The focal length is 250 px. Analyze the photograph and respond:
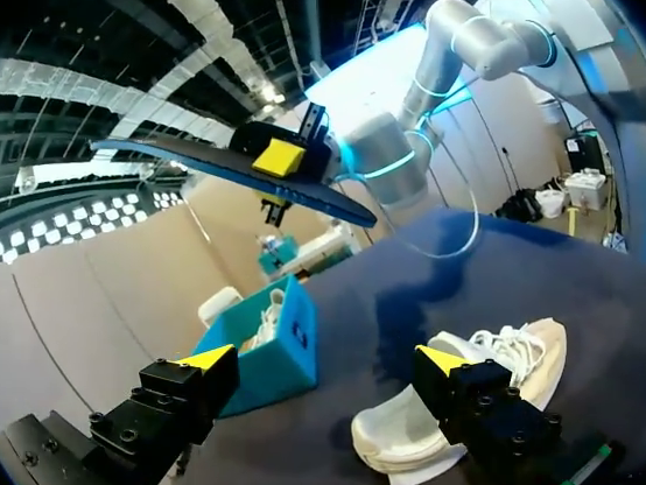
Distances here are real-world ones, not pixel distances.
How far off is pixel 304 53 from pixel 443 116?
14.145ft

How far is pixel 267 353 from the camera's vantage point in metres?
0.399

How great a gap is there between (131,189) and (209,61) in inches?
158.77

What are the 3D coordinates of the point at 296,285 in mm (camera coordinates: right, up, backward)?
(-78, -126, -725)

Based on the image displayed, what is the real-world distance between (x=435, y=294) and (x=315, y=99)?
167.7 cm

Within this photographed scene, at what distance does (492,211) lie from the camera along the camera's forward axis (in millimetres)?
2026

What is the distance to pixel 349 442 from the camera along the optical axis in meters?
0.267

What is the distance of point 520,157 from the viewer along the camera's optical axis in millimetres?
1803

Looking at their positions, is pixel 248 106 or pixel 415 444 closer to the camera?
pixel 415 444

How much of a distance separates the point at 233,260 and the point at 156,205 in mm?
4819

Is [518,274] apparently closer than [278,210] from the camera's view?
No

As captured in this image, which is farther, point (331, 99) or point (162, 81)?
point (162, 81)

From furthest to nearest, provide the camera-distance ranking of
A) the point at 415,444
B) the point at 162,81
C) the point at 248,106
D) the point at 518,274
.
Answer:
the point at 248,106, the point at 162,81, the point at 518,274, the point at 415,444

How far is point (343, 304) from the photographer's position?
2.279 feet

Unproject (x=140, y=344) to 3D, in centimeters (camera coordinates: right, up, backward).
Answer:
(-146.6, -78.6, -144.4)

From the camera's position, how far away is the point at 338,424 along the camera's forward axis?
309 millimetres

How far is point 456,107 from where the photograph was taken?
1.814 m

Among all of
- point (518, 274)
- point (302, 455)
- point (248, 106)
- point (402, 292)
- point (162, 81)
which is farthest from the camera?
point (248, 106)

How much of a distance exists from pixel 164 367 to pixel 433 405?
4.18 inches

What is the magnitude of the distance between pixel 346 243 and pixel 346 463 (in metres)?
1.755

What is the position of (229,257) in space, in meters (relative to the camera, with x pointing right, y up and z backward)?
(-1.087, -0.160, -2.713)

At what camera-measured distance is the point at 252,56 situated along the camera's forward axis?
3.881 metres

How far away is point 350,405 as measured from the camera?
339 millimetres
